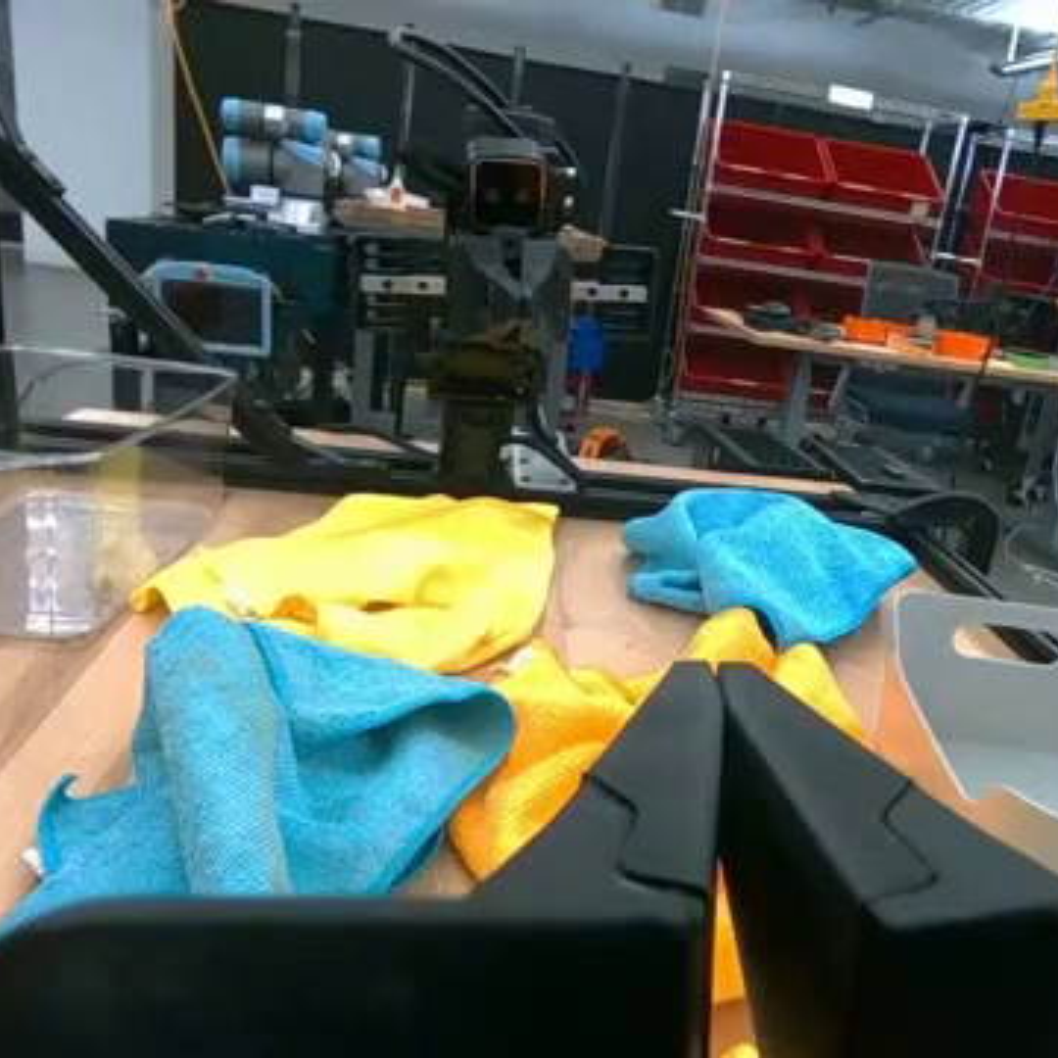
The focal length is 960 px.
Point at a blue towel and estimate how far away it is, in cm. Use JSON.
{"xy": [739, 548], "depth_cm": 61.3}
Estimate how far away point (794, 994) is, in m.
0.07
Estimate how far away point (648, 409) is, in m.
3.79
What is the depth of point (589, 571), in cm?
65.3
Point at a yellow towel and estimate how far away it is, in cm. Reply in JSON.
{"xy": [577, 703], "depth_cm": 39.2}
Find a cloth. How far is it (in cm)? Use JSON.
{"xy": [407, 577], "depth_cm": 50.3}
